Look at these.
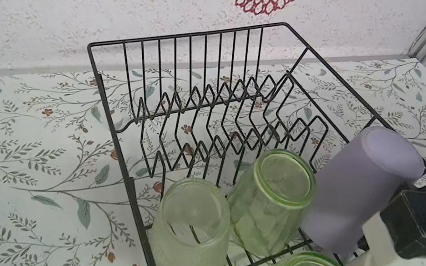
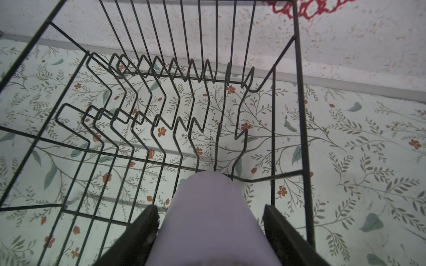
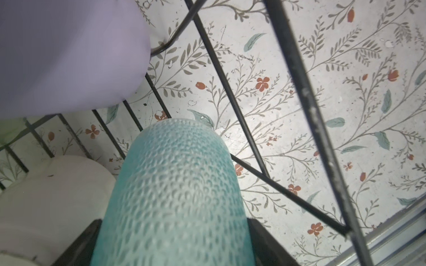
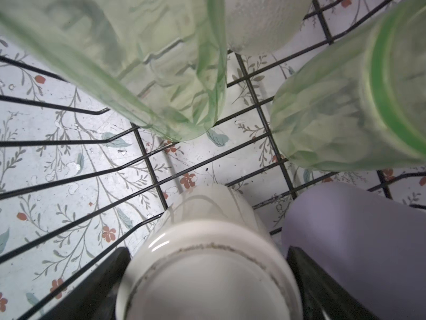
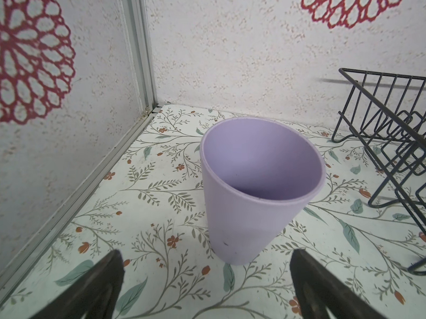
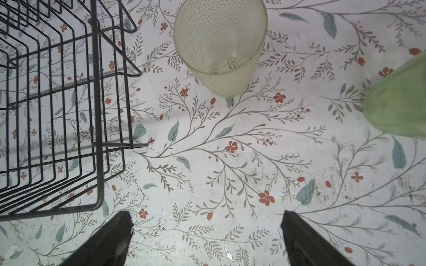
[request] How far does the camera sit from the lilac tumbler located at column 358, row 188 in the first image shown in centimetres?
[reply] Approx. 34.2 cm.
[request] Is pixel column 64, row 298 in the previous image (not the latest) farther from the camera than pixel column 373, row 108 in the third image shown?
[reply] Nope.
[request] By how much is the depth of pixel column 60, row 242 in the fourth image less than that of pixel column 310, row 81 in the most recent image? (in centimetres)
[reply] 4.8 cm.
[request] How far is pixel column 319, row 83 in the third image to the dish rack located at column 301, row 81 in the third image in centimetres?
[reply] Approx. 16.6 cm.
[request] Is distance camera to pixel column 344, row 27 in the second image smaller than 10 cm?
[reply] Nope.
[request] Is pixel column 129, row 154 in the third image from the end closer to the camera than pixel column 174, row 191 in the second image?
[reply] Yep.
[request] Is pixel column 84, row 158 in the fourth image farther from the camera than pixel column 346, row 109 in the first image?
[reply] Nope.
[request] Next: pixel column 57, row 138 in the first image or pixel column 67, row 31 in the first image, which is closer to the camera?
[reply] Pixel column 57, row 138 in the first image.
